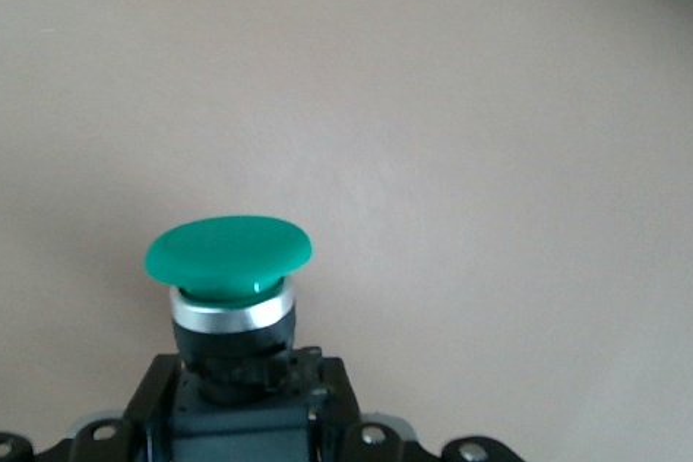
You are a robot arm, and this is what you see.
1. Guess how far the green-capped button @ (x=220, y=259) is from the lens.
12.6 centimetres.
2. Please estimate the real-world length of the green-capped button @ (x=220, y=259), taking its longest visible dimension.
3.8 centimetres.
